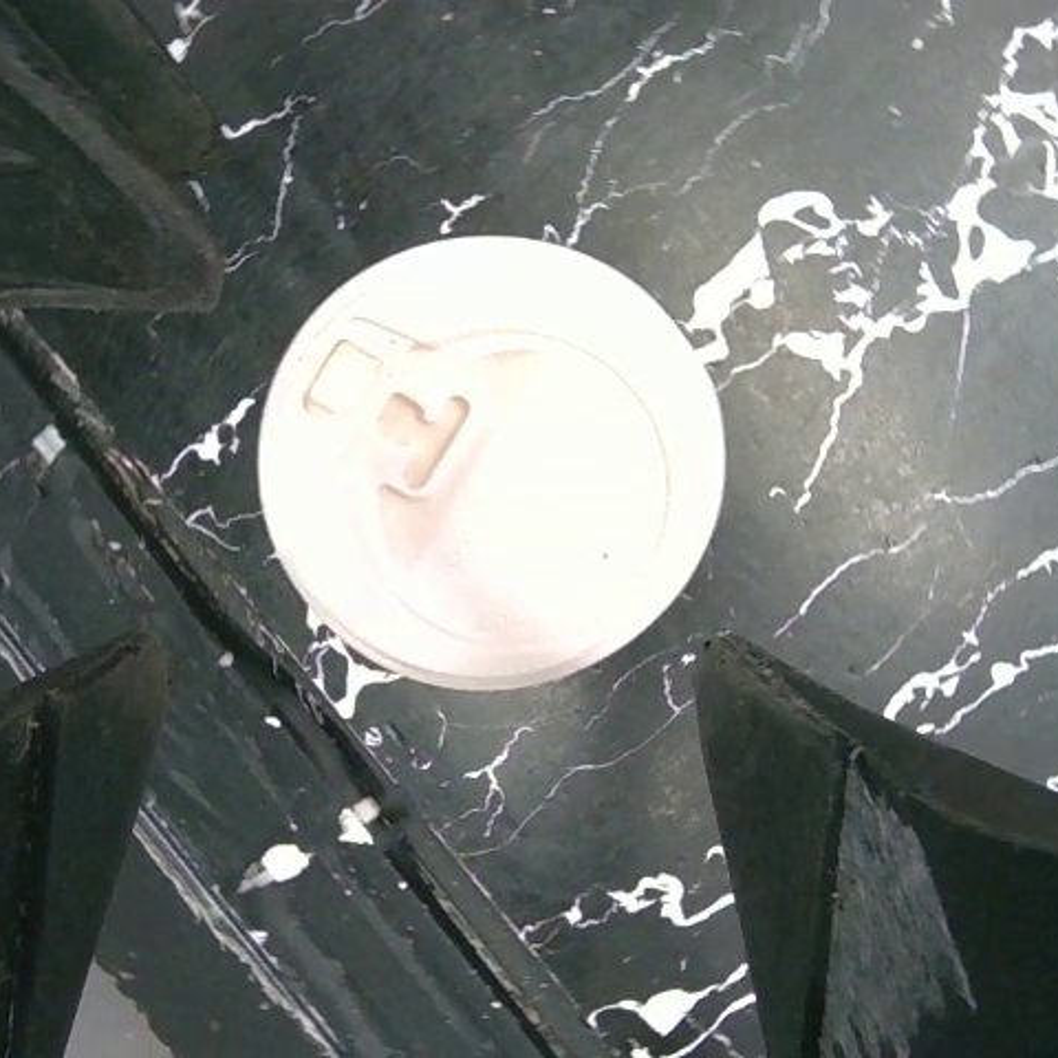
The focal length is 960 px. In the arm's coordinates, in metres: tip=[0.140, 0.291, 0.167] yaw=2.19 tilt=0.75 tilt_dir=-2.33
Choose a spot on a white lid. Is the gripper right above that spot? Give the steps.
White lid: pixel (494, 428)
Where the gripper would land: (464, 602)
Error right in the image ≈ 0.006 m
Error up in the image ≈ 0.034 m
Image right, in the arm's axes = (cos(yaw), sin(yaw)) = (cos(2.19), sin(2.19)) = (-0.580, 0.814)
Image up, in the arm's axes = (-sin(yaw), cos(yaw)) = (-0.814, -0.580)
Move = error right × image right + error up × image up = 0.006 × (-0.580, 0.814) + 0.034 × (-0.814, -0.580) = (-0.031, -0.015) m
Target = tip + move = (0.140, 0.291) + (-0.031, -0.015) = (0.109, 0.276) m
Distance to move = √((-0.031)² + (-0.015)²) = 0.034 m
Lined up (within 0.02 m)? 0.034 ≥ 0.02, so no
